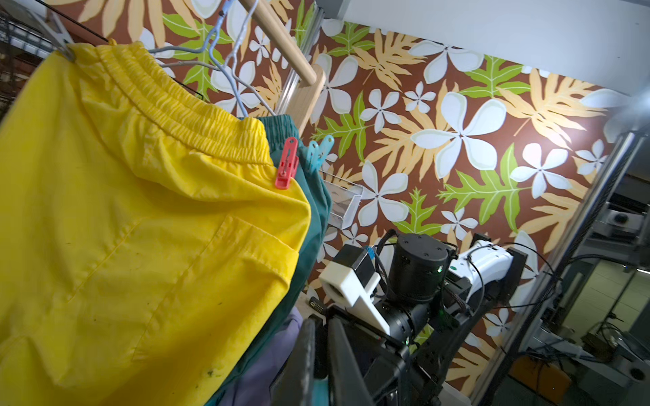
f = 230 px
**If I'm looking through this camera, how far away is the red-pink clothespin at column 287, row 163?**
9.0 in.

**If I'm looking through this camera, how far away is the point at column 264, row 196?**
8.4 in.

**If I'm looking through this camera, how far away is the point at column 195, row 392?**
6.6 in.

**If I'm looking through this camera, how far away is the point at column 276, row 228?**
8.5 in.

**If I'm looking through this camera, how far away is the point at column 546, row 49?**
26.6 in.

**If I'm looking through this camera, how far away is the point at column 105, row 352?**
7.8 in.

